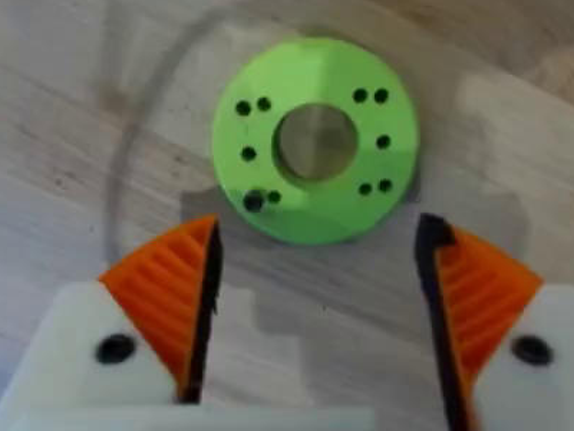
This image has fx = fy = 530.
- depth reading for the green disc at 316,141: 23cm
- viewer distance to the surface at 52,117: 24cm
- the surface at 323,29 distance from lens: 22cm
